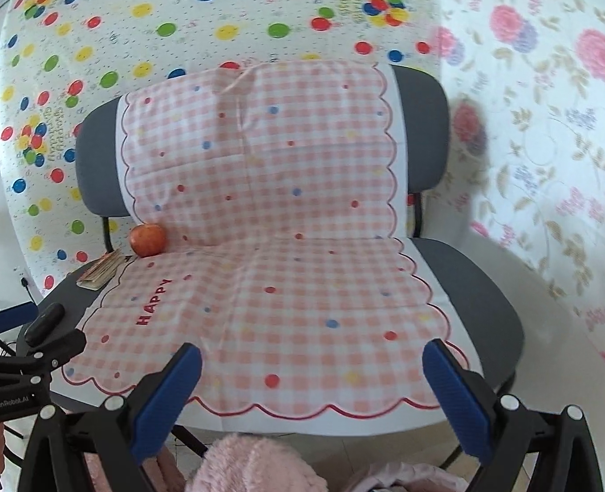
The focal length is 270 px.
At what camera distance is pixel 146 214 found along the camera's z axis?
52.8 cm

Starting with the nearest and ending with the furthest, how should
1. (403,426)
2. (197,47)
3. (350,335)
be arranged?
(403,426)
(350,335)
(197,47)

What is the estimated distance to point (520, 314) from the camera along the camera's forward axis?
49.7 centimetres

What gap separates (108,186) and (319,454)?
2.676 ft

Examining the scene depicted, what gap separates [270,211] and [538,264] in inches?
23.58

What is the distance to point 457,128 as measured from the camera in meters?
0.64

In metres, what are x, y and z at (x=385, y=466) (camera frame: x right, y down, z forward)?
(0.126, 0.332, 0.303)

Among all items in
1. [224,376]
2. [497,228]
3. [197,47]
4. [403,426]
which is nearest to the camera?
[403,426]

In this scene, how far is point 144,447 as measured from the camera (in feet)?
0.17

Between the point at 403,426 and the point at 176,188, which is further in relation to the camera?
the point at 176,188

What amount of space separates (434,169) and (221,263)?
17.57 inches

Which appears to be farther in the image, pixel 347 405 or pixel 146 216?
pixel 146 216

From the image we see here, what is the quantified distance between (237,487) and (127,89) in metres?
0.80

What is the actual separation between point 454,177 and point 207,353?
771mm

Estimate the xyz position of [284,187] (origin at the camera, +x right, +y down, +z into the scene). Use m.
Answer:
(-0.033, -0.110, 0.507)

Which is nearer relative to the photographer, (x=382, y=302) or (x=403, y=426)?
(x=403, y=426)

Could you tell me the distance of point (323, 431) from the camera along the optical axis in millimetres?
232

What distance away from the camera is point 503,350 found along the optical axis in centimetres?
25.9

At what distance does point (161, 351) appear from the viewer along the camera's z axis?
279 mm

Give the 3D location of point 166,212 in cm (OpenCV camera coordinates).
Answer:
(-28.5, -7.4, 52.5)

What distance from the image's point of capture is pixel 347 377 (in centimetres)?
26.0

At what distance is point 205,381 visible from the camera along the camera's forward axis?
0.27 metres

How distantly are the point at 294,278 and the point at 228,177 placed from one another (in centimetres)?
23.0
